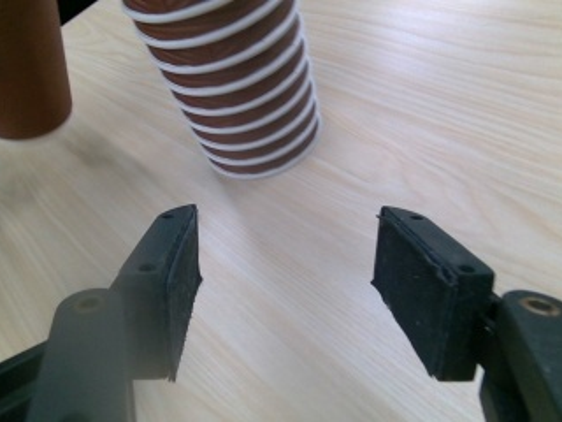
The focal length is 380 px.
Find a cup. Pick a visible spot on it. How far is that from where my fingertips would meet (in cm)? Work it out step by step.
Where the fingertips would meet: pixel (284, 232), depth ≈ 11.2 cm
Cup: pixel (227, 46), depth ≈ 18.3 cm
Ahead = object depth − fingertip depth = 18.3 − 11.2 = 7.1 cm
Right of the fingertips ≈ -2.2 cm
Down from the fingertips ≈ -8.5 cm
Straight-line distance = √(ahead² + right² + down²) = √(7.1² + (-2.2)² + (-8.5)²) = 11.3 cm
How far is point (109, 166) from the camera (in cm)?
31.0
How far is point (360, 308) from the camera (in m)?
0.190
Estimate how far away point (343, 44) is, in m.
0.312
